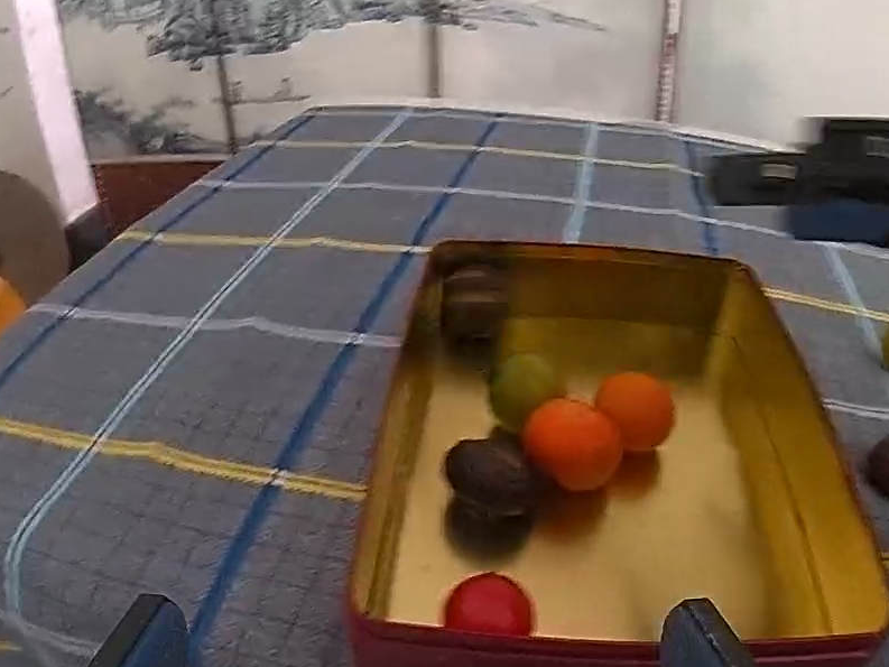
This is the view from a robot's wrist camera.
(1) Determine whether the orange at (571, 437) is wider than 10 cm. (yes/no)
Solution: no
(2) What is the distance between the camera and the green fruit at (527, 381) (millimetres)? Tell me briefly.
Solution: Seen from the camera, the green fruit at (527, 381) lies at a depth of 296 mm.
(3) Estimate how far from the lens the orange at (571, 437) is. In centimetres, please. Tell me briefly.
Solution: From the viewpoint of this photo, the orange at (571, 437) is 26.4 cm away.
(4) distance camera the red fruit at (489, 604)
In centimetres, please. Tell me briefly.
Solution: The z-distance from the camera to the red fruit at (489, 604) is 21.6 cm.
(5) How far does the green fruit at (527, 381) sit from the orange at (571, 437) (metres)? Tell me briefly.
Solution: The distance of the orange at (571, 437) from the green fruit at (527, 381) is about 0.042 m.
